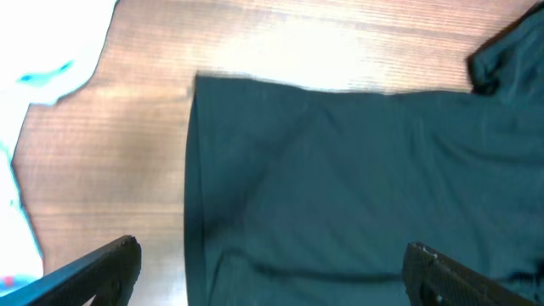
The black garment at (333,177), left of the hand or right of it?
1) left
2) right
2
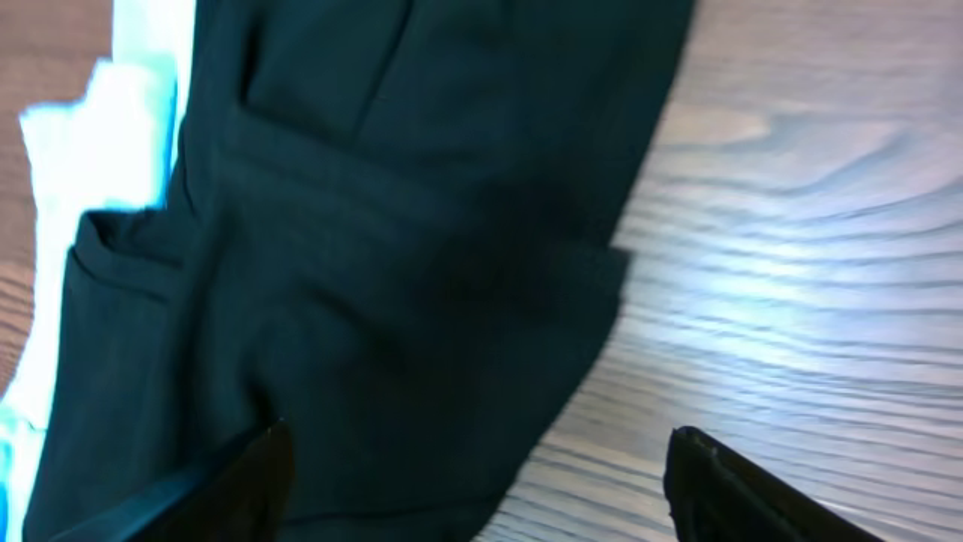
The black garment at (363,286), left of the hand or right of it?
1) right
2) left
2
